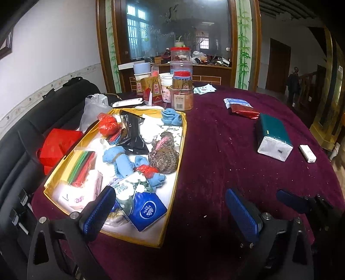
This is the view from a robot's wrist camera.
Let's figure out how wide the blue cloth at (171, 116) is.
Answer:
48 mm
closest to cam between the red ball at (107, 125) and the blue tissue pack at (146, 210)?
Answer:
the blue tissue pack
